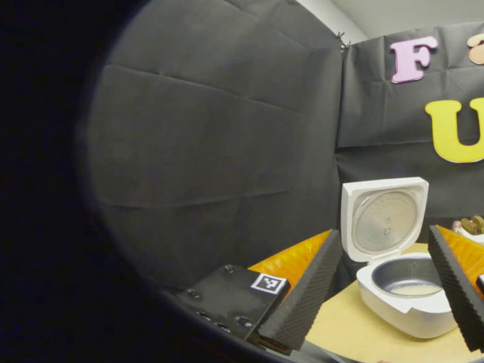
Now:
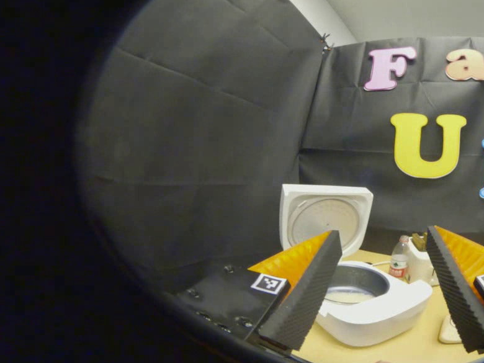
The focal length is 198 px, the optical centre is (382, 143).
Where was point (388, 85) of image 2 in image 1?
[415, 76]
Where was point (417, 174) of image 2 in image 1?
[459, 159]
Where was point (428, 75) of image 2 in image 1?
[453, 62]
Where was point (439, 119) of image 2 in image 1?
[472, 103]
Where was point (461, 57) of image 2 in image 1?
[481, 41]
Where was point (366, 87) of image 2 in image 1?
[394, 79]
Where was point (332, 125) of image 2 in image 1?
[365, 121]
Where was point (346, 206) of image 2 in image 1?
[405, 198]
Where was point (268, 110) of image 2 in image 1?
[300, 112]
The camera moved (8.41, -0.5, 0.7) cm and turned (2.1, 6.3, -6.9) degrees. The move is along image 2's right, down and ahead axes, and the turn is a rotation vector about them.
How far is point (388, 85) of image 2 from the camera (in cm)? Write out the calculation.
Same point in image 1: (415, 76)
Lens distortion: too large to triangulate
Depth ≈ 107.5 cm
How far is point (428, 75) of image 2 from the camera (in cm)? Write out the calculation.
Same point in image 1: (453, 62)
Lens distortion: too large to triangulate
Depth ≈ 101.3 cm
